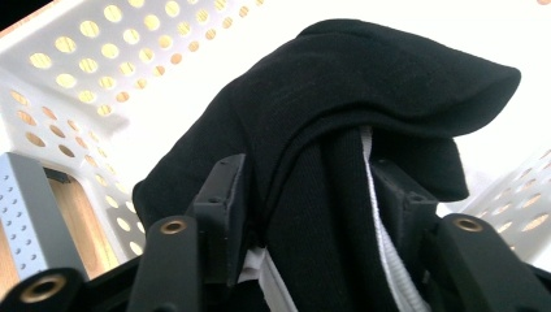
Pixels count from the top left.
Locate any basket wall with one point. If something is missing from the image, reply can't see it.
column 98, row 64
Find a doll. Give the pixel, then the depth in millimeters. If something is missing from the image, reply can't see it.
can't see it
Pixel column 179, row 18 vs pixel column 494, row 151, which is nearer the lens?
Pixel column 494, row 151
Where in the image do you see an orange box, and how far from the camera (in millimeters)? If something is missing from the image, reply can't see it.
can't see it
